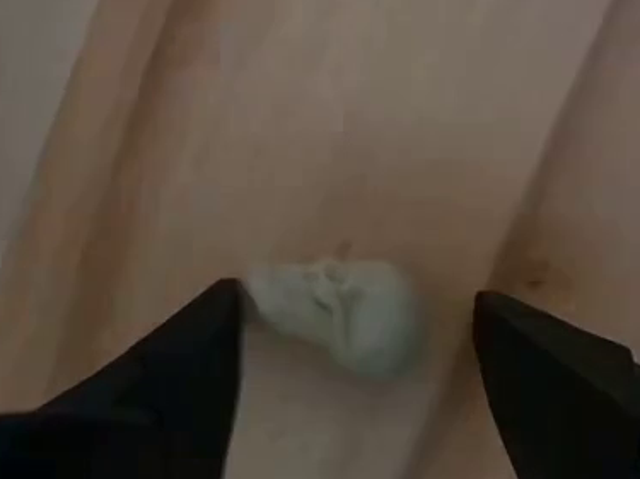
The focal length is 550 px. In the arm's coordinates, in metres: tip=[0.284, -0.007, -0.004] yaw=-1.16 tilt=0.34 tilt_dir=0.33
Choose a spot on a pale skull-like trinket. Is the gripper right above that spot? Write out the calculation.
Pale skull-like trinket: pixel (338, 314)
Going straight down, the gripper lands at: (384, 321)
Gap right in the image ≈ -0.009 m
Gap up in the image ≈ 0.002 m
Image right, in the arm's axes = (cos(yaw), sin(yaw)) = (cos(-1.16), sin(-1.16)) = (0.399, -0.917)
Image up, in the arm's axes = (-sin(yaw), cos(yaw)) = (0.917, 0.399)
Move = gap right · image right + gap up · image up = -0.009 · (0.399, -0.917) + 0.002 · (0.917, 0.399) = (-0.002, 0.009) m
Target = tip + move = (0.284, -0.007) + (-0.002, 0.009) = (0.282, 0.002) m
Distance to move = √((-0.002)² + 0.009²) = 0.009 m
Lined up (within 0.02 m)? 0.009 < 0.02, so yes
